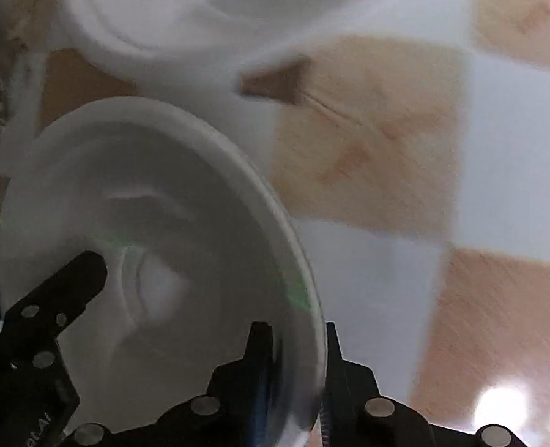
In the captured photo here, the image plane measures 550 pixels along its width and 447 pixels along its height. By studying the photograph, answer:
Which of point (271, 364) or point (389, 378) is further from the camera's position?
point (389, 378)

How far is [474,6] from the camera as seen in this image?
12.0 cm

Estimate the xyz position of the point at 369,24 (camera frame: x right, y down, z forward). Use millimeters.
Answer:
(37, -81, 134)

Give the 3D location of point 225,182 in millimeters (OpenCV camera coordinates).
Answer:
(-13, -11, 101)

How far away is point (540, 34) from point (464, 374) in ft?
0.478

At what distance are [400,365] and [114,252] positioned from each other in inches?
5.13

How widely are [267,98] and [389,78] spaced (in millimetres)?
50

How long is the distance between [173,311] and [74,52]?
0.506 ft

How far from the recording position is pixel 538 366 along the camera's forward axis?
0.123 meters

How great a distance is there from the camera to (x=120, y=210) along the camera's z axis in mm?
146

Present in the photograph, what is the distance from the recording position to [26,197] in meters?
0.129

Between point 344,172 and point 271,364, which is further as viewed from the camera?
point 344,172

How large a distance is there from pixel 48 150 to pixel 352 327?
136mm

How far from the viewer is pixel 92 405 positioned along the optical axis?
5.39 inches

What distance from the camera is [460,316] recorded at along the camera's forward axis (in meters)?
0.133

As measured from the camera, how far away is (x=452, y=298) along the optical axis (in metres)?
0.133

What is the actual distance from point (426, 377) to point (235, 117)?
0.443ft

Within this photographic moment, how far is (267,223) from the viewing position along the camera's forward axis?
9.8 centimetres

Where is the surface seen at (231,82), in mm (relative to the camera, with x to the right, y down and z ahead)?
(-19, -60, 154)

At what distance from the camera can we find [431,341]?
137mm

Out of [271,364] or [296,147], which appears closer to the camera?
[271,364]
